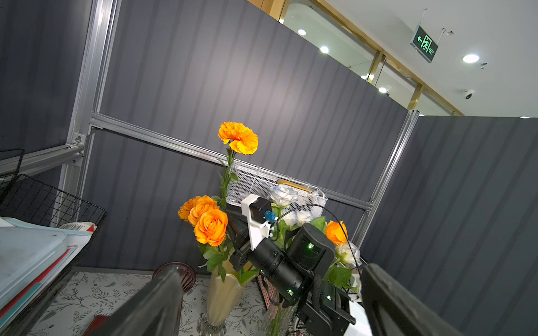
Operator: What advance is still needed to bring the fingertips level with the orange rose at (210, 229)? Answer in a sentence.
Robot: Counting only the direction the gripper points, the orange rose at (210, 229) is ahead of the jaw tips by 21.7 centimetres.
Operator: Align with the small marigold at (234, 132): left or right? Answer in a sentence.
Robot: The small marigold at (234, 132) lies to the gripper's left.
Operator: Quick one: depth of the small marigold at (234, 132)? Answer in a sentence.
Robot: The distance from the camera to the small marigold at (234, 132) comes out to 37.6 centimetres.
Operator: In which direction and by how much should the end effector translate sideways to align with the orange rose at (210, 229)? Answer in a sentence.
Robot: The off-center distance of the orange rose at (210, 229) from the gripper centerline is 11.4 centimetres to the left.
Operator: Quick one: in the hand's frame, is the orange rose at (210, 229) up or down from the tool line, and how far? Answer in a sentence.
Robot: The up/down offset of the orange rose at (210, 229) from the tool axis, in the gripper frame, is 18.0 centimetres down.
